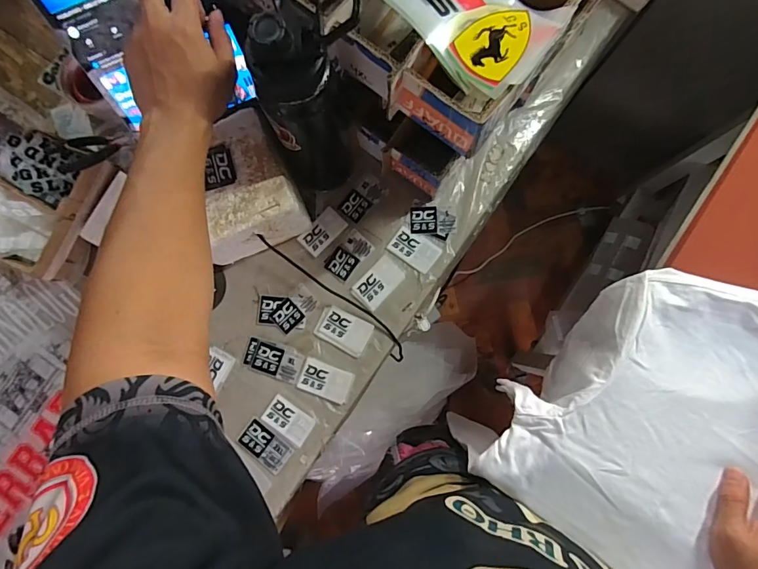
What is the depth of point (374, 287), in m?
0.579
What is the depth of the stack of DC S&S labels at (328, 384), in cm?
57.1
